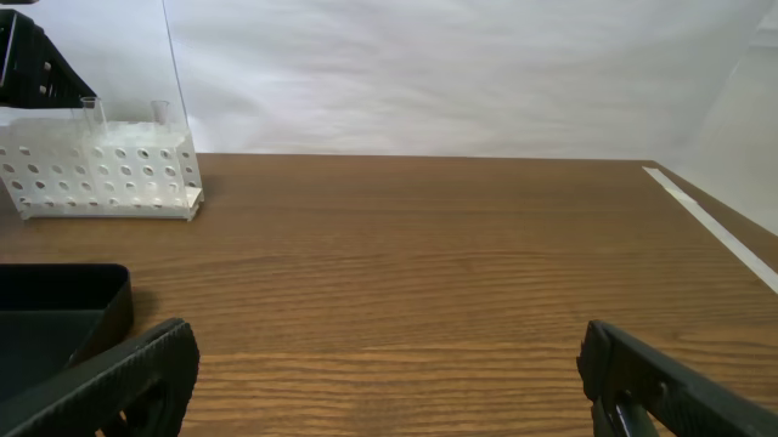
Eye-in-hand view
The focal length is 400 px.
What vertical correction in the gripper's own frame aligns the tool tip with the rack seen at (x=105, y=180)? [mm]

Down: 86 mm.

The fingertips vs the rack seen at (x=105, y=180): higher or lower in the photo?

Lower.

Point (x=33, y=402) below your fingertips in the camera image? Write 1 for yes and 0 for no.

1.

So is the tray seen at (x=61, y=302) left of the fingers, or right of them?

Left.

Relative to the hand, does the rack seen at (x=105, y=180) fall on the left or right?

Left.

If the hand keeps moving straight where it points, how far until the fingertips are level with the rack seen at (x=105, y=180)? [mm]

311 mm.

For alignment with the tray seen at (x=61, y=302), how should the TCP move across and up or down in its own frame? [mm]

Left: 266 mm, down: 134 mm.

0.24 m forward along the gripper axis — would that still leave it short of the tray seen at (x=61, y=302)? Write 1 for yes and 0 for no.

0

